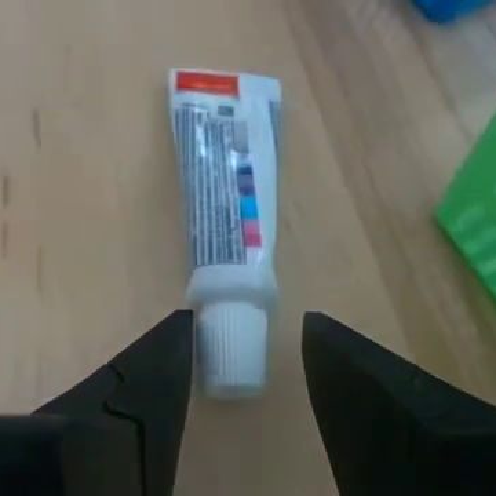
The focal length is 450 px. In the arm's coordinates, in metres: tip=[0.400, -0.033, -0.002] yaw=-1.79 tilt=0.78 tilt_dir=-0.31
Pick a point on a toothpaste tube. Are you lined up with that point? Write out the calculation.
Toothpaste tube: pixel (221, 303)
Spot straight below the gripper: (257, 328)
Error right in the picture ≈ -0.009 m
Error up in the picture ≈ 0.004 m
Picture right, in the arm's axes = (cos(yaw), sin(yaw)) = (cos(-1.79), sin(-1.79)) = (-0.217, -0.976)
Picture up, in the arm's axes = (-sin(yaw), cos(yaw)) = (0.976, -0.217)
Move = error right × picture right + error up × picture up = -0.009 × (-0.217, -0.976) + 0.004 × (0.976, -0.217) = (0.006, 0.008) m
Target = tip + move = (0.400, -0.033) + (0.006, 0.008) = (0.406, -0.025) m
Distance to move = √(0.006² + 0.008²) = 0.010 m
Lined up (within 0.02 m)? 0.010 < 0.02, so yes
